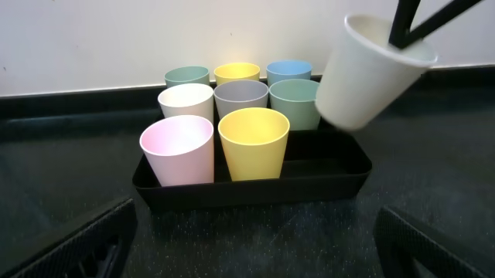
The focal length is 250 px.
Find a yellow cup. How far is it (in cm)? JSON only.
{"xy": [253, 127], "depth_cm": 32.8}
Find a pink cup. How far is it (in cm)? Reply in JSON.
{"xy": [182, 161], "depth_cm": 25.0}
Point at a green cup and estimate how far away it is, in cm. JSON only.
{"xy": [292, 92], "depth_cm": 41.0}
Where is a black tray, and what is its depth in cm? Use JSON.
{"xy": [327, 163], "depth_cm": 35.7}
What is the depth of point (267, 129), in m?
0.323
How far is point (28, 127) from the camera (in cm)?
50.7
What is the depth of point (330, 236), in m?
0.257
